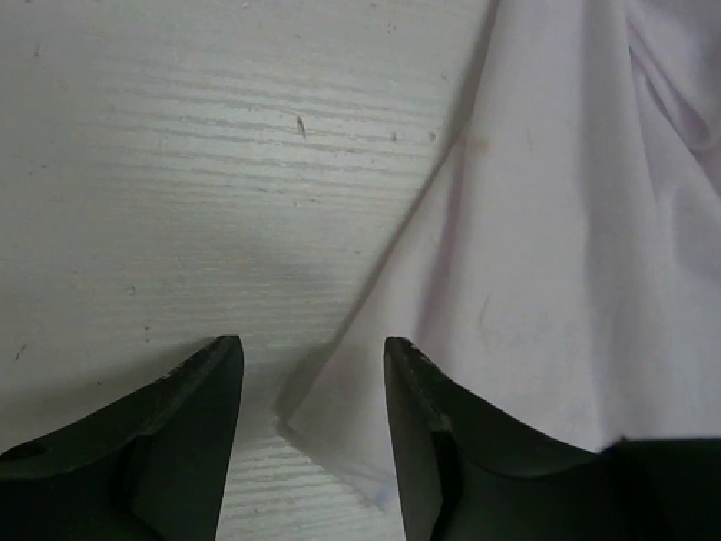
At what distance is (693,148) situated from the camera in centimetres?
23.3

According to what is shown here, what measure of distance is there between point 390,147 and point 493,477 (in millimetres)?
128

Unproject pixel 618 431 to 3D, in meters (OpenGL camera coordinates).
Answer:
(0.102, -0.064, -0.224)

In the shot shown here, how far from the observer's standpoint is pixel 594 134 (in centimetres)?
20.7

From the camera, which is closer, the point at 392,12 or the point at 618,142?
the point at 392,12

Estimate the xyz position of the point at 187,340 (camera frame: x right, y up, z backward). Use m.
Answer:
(-0.046, -0.019, -0.145)

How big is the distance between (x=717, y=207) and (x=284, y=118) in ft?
0.633

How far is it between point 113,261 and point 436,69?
11.1 cm

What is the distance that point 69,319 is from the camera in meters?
0.132

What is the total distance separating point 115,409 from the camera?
91 mm

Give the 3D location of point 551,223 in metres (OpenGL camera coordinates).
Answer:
(0.067, 0.016, -0.200)

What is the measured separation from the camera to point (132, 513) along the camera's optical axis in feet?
0.232

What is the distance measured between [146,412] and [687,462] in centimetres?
8.0

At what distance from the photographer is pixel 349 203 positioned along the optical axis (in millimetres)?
164

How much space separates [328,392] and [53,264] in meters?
0.082

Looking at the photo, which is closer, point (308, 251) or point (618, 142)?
point (308, 251)

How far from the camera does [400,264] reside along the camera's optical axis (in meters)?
0.173

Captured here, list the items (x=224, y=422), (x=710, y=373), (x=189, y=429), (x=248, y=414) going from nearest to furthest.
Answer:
(x=189, y=429) < (x=224, y=422) < (x=248, y=414) < (x=710, y=373)

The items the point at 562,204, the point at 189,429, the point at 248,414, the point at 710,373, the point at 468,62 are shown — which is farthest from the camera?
the point at 710,373

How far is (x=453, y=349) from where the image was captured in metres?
0.184

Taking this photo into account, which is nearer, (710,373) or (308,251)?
(308,251)

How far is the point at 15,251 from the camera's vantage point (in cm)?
12.6

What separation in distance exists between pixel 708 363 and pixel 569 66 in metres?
0.144
